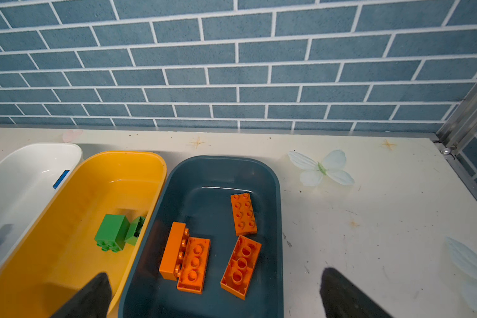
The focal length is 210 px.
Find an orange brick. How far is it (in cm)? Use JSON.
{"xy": [244, 256], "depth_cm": 27.7}
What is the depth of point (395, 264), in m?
0.28
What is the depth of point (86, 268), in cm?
31.1
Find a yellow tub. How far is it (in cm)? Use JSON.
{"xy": [114, 185], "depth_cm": 40.6}
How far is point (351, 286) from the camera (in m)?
0.08
